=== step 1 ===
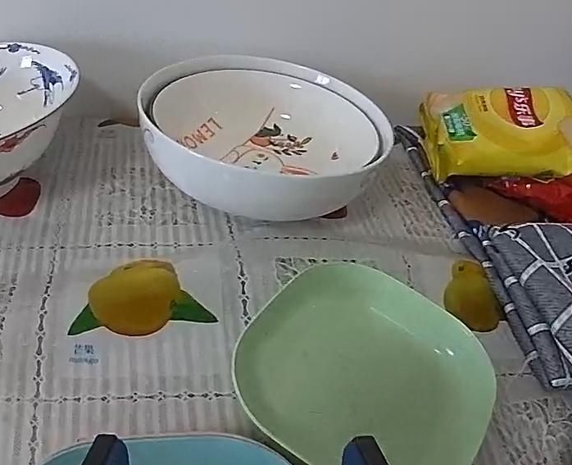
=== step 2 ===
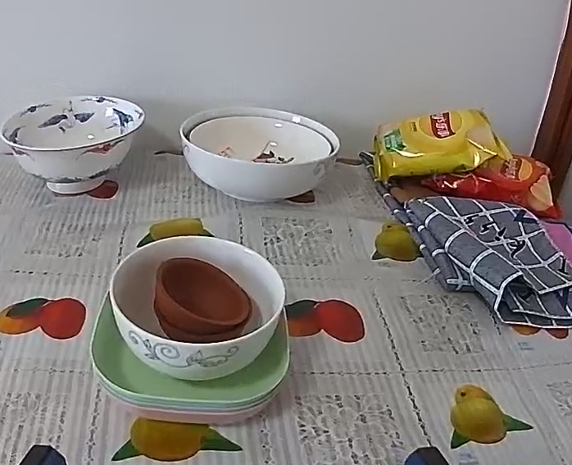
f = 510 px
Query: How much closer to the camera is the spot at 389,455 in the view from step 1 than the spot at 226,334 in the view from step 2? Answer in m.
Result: 0.079 metres
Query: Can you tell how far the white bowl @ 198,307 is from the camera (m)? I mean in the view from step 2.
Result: about 0.355 metres
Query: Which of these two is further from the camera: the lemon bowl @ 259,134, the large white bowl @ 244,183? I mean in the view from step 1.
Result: the lemon bowl
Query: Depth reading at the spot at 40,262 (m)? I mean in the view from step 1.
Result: about 0.306 metres
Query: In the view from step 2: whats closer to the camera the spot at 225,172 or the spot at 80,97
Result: the spot at 225,172
